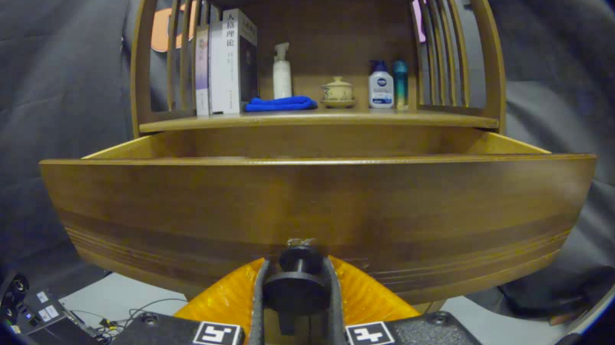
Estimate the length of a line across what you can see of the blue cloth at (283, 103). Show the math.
True size ≈ 14.4 cm
Edges: (245, 105), (316, 102)
Size in the image = √((316 - 245)² + (105 - 102)²) = 71 px
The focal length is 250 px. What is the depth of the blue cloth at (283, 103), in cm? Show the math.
Depth = focal length × true size / size in the image = 250 × 14.4 / 71 = 50.7 cm
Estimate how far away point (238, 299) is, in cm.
9.4
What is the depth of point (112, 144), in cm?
87.6
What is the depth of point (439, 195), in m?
0.14
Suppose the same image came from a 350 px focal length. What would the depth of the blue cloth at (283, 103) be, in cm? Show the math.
Depth = focal length × true size / size in the image = 350 × 14.4 / 71 = 71.0 cm
